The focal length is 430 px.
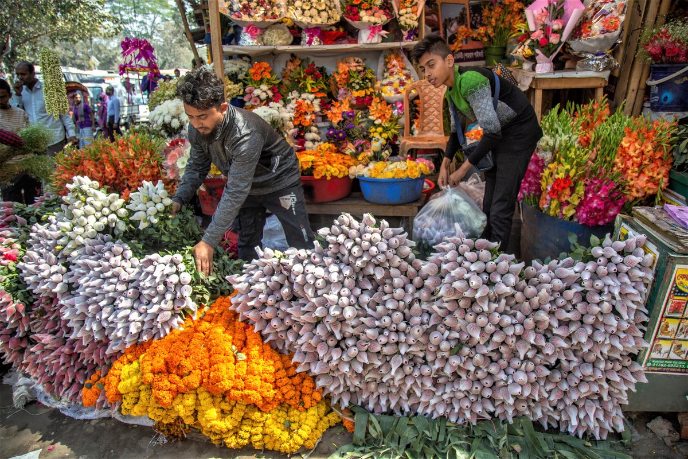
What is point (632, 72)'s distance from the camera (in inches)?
142

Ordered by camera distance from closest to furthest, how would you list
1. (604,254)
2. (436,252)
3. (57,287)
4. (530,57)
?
(604,254), (57,287), (436,252), (530,57)

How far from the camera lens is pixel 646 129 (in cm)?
221

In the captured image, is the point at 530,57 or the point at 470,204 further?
the point at 530,57

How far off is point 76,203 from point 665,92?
392 centimetres

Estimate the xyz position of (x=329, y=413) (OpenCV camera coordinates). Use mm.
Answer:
(-71, 897, 2088)

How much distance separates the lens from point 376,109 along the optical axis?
13.4 feet

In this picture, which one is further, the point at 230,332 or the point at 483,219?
the point at 483,219

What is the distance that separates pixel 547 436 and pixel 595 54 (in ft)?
10.4

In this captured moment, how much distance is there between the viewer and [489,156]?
2.65 meters

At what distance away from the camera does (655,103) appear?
10.4 feet

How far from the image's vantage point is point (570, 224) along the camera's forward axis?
2.42m

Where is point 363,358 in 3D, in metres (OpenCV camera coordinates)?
(0.09, 0.57, 1.90)

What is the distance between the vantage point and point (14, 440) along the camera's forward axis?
219 cm

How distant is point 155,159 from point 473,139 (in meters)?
2.59

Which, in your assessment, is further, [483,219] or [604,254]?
[483,219]

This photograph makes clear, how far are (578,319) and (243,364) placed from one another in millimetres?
1487

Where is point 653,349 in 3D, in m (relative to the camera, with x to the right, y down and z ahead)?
(1.35, 0.52, 1.87)

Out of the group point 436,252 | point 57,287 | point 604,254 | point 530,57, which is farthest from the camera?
point 530,57

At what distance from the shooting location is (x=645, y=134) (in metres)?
2.19

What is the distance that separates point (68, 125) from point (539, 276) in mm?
5096

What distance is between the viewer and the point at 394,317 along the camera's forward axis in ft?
6.23

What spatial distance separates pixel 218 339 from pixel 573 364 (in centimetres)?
159
